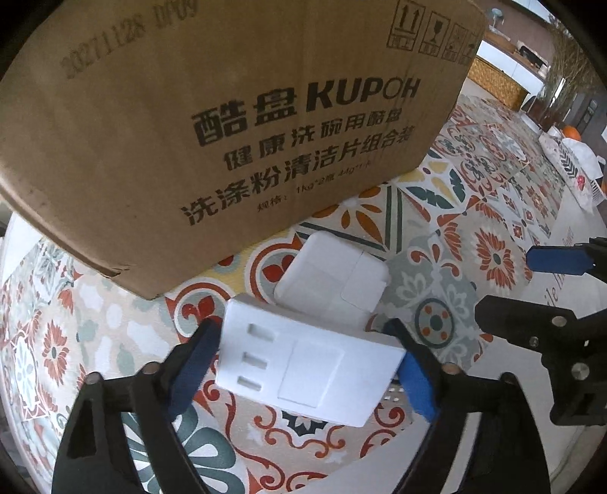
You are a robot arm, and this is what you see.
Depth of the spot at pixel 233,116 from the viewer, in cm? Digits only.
5.9
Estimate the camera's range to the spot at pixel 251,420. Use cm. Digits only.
9.9
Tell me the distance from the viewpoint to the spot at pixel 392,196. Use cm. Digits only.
16.3
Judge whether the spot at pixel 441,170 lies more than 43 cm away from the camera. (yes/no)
No
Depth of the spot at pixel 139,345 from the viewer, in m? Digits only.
0.111
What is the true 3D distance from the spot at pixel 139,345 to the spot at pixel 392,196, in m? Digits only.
0.204
